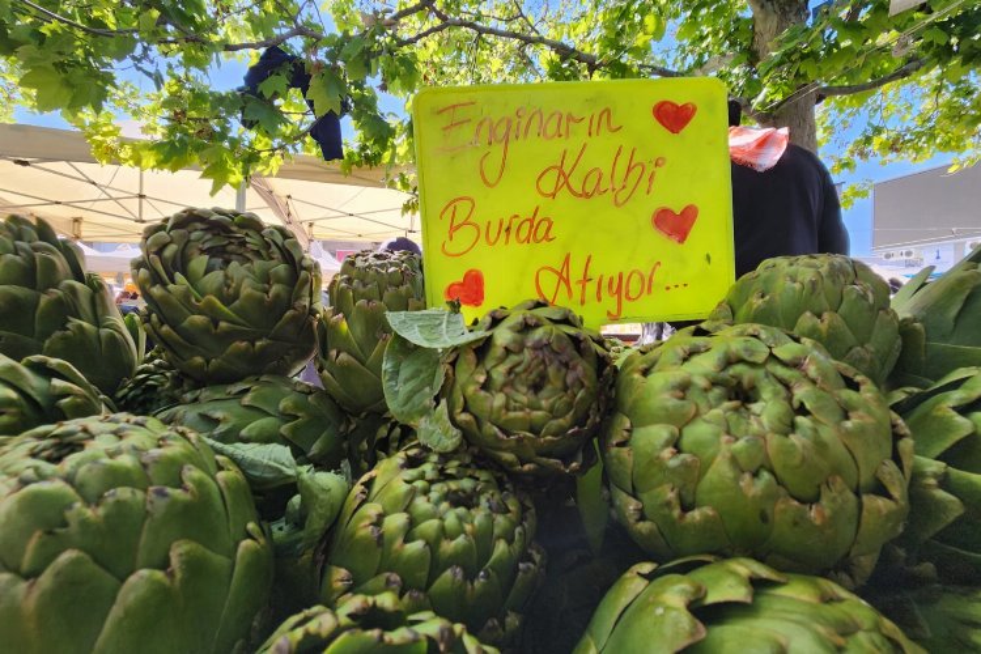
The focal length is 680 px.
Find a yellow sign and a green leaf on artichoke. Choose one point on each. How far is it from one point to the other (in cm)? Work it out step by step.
Yellow sign: pixel (578, 196), depth: about 46.9 cm
Green leaf on artichoke: pixel (433, 328), depth: about 35.5 cm
Gap in the image plane: about 12.9 cm
Depth gap = 46.9 - 35.5 = 11.4 cm
Total distance = sqrt(gap in the image plane^2 + depth gap^2) = sqrt(12.9^2 + 11.4^2) = 17.2 cm
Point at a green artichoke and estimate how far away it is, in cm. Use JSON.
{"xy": [756, 453], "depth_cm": 29.5}
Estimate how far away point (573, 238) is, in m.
0.47
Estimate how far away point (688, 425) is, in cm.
30.8
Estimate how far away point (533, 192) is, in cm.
46.7
